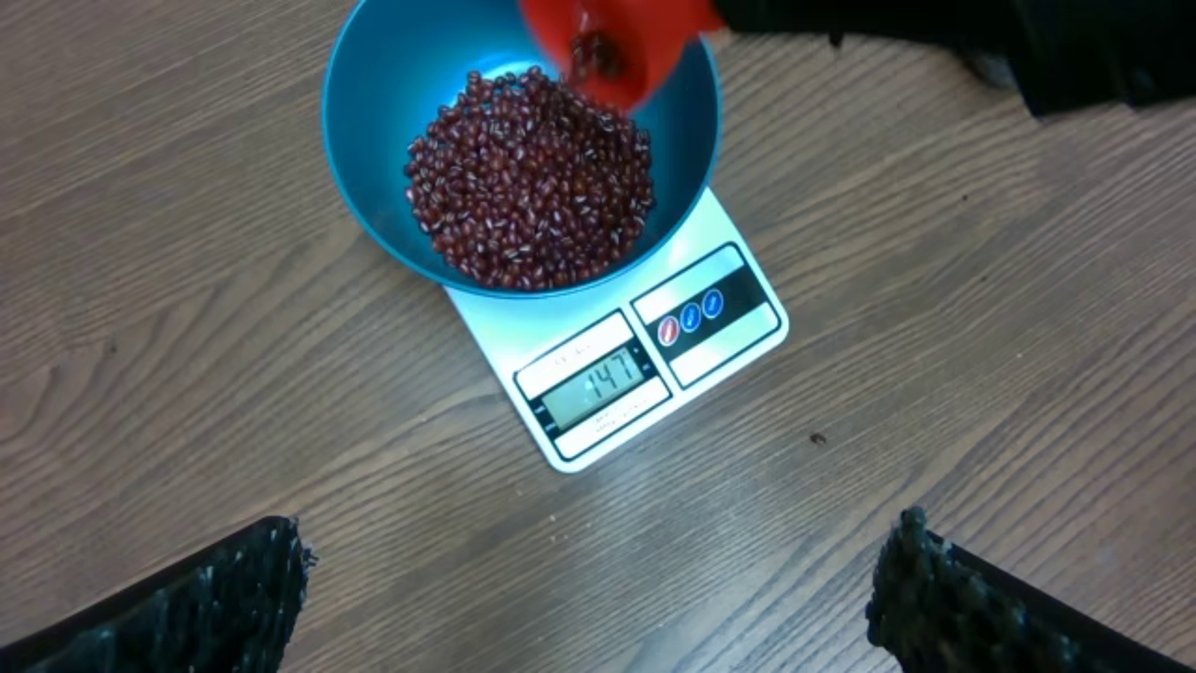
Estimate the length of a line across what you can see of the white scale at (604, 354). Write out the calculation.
Physical size ≈ 15.1 cm
Edge pixels: (503, 386), (744, 244)
Size in the image = sqrt((744 - 503)^2 + (386 - 244)^2) = 280 px
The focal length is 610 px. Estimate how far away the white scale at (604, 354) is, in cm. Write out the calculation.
Depth = focal length * physical size / size in the image = 610 * 15.1 / 280 = 32.9 cm
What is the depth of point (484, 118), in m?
0.305
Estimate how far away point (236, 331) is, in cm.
33.3
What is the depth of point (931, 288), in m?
0.359
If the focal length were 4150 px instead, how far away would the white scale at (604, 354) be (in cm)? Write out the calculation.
Depth = focal length * physical size / size in the image = 4150 * 15.1 / 280 = 223.8 cm
